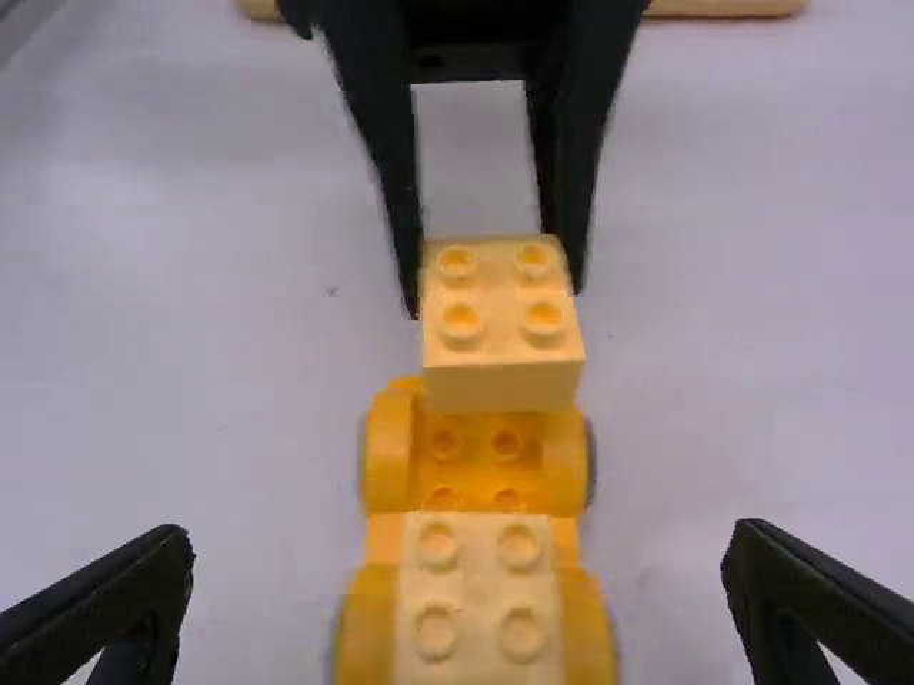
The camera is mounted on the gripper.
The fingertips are 6 cm off the table.
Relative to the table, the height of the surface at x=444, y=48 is 8 cm.
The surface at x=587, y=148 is 9 cm above the table.
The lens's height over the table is 16 cm.
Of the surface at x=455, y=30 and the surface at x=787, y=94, the surface at x=455, y=30 is higher.
